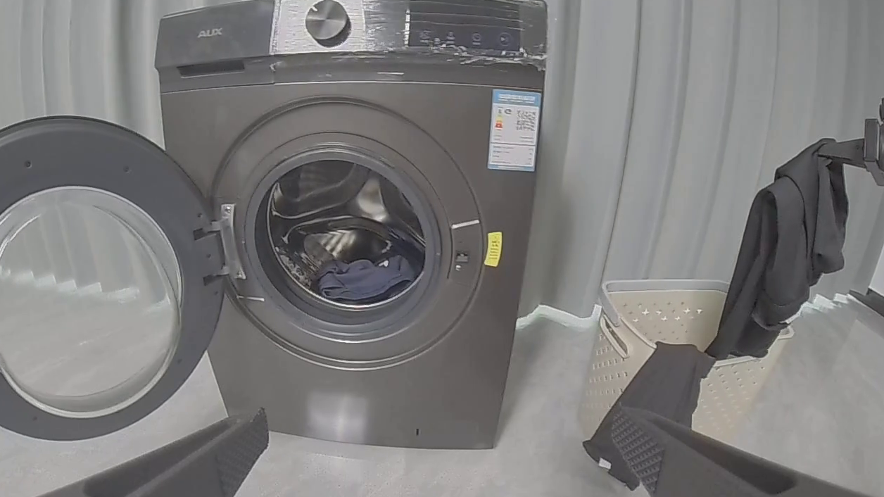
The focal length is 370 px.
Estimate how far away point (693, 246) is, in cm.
111.5
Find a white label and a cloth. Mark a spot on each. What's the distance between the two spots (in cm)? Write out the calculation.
White label: pixel (514, 120), depth ≈ 48.6 cm
Cloth: pixel (345, 282), depth ≈ 75.4 cm
Difference across the image ≈ 39.4 cm
Depth difference = 75.4 − 48.6 = 26.8 cm
Straight-line distance = √(difference across the image² + depth difference²) = √(39.4² + 26.8²) = 47.7 cm
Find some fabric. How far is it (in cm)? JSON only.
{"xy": [665, 387], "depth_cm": 50.2}
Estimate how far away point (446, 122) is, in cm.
49.0
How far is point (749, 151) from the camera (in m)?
1.020
